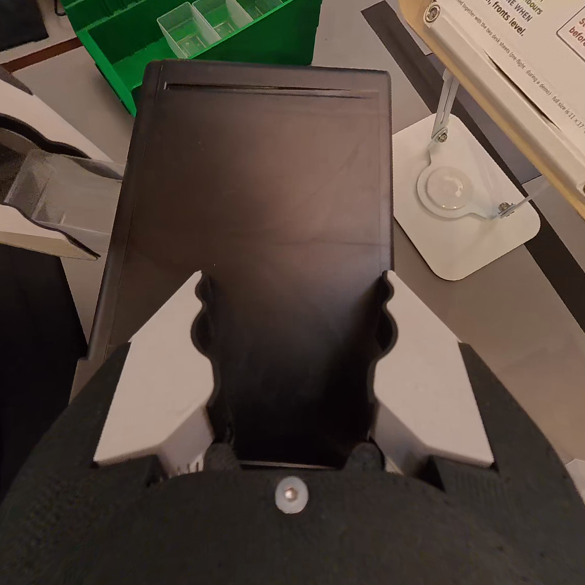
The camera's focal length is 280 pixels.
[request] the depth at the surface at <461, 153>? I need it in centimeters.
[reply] Looks like 40.4 centimeters.
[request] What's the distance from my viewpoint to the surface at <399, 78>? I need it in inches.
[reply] Estimated at 17.5 inches.
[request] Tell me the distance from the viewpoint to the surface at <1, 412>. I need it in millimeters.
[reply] 345 millimeters, roughly.
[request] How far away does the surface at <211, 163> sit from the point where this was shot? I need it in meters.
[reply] About 0.168 meters.
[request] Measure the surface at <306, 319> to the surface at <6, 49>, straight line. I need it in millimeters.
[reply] ~706 millimeters
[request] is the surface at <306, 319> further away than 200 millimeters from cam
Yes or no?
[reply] No.
